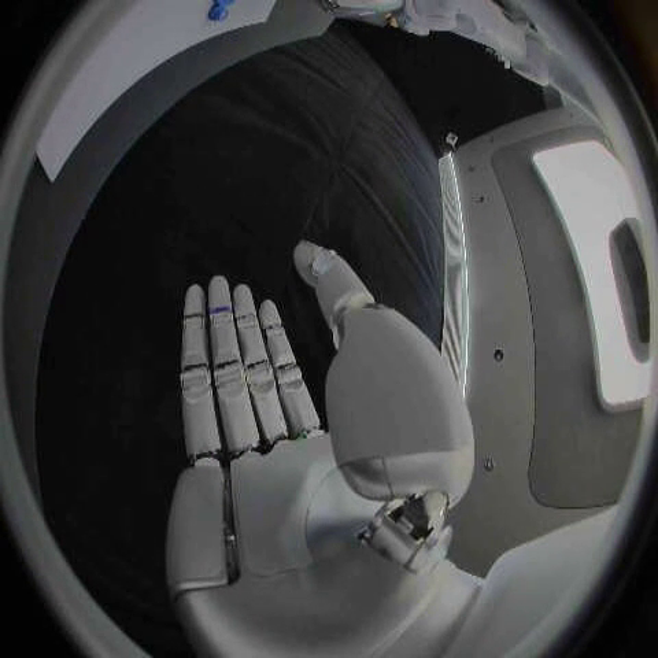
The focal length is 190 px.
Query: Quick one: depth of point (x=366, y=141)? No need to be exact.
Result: Around 40 in
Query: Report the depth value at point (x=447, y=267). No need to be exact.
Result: Around 67 in
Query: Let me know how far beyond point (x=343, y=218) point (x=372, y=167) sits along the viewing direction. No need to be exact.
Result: Around 7 in
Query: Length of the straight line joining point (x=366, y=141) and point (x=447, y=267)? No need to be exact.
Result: Around 53 in
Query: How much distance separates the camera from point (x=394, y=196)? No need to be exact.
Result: Around 46 in
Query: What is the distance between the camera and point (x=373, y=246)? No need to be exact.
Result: Around 39 in
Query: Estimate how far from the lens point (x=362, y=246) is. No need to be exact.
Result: Around 37 in
